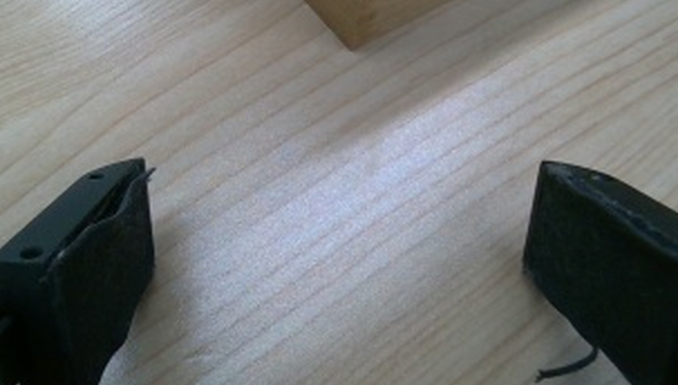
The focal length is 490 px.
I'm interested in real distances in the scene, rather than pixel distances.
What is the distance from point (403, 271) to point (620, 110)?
71mm

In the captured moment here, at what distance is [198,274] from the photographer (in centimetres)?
9.9

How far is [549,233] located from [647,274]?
1.9 cm

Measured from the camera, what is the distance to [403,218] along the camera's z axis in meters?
0.109

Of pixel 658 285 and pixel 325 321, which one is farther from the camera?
pixel 325 321

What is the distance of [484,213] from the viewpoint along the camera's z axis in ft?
0.364

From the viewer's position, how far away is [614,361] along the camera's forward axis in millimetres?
76

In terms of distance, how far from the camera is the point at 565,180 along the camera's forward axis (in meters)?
0.083

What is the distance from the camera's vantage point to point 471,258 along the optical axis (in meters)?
0.106

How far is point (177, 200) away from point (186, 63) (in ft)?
0.127

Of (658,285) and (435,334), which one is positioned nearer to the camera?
(658,285)

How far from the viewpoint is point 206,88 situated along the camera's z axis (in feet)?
0.390

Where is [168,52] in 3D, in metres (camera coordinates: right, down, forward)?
(-0.045, -0.037, 0.123)

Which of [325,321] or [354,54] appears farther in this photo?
[354,54]

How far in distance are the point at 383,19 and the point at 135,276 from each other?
8.6 centimetres

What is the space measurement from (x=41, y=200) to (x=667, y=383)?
0.118 meters

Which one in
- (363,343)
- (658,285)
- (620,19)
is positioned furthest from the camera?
(620,19)

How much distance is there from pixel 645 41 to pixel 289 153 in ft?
0.331

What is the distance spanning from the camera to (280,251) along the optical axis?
0.103 m

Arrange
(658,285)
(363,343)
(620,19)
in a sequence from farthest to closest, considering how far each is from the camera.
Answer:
1. (620,19)
2. (363,343)
3. (658,285)

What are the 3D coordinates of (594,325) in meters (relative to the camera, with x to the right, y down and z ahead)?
(0.039, 0.021, 0.079)

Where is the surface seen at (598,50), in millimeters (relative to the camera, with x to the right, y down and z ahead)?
(68, -37, 134)

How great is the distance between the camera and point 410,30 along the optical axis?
0.132 m
